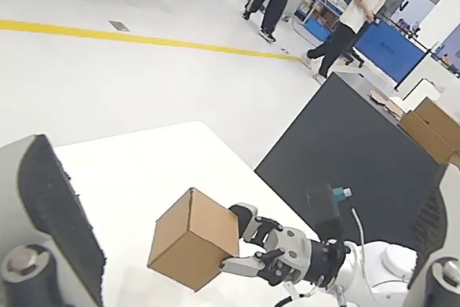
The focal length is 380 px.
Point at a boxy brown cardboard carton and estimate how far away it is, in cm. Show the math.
Position in the image: (196, 235)
Edges: (170, 277), (218, 204)
Apparent size = √((218 - 170)² + (277 - 204)²) = 87 px
Actual size ≈ 10.8 cm
Distance from the camera = focal length × actual size / apparent size = 380 × 10.8 / 87 = 47.2 cm
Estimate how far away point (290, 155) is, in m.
1.483
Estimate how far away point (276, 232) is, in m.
0.523
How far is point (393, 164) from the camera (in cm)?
127.9
